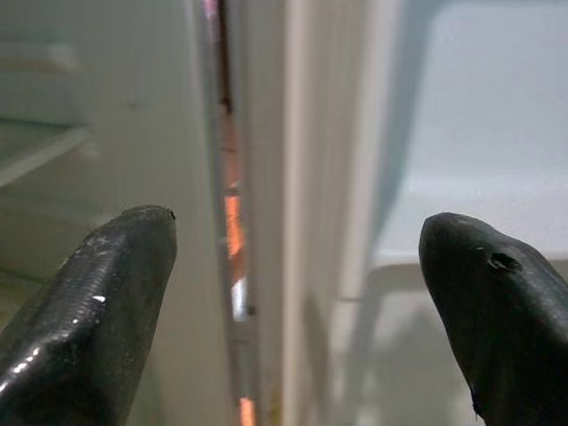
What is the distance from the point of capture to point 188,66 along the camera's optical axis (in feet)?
0.774

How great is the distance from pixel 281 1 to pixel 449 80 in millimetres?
93

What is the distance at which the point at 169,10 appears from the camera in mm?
221

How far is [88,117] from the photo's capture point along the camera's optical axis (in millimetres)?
272

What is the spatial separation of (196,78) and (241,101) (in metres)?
0.029

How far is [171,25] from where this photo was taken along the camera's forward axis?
0.737 feet

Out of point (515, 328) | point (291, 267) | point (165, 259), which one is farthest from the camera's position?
point (291, 267)

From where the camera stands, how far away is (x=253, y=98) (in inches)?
9.46

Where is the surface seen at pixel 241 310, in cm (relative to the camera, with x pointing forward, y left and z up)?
(34.6, 3.5, -8.1)

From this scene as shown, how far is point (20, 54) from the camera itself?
0.258 metres

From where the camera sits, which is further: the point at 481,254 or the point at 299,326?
the point at 299,326

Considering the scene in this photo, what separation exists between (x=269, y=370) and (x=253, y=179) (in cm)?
19.9

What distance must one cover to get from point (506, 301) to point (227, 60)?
0.201m

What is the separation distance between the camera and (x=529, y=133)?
8.83 inches

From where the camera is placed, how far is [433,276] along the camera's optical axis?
9.6 centimetres

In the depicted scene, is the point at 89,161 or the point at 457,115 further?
the point at 89,161

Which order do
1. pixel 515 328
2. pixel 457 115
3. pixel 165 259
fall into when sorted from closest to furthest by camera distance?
pixel 515 328, pixel 165 259, pixel 457 115

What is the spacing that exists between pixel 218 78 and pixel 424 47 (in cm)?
11.1

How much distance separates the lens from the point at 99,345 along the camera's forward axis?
6.0 centimetres

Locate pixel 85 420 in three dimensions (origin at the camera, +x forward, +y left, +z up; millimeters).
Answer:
(61, 29, -31)

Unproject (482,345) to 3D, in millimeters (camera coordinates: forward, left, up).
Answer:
(75, -35, -23)

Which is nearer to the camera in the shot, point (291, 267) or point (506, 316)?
point (506, 316)

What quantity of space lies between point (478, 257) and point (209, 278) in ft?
0.908
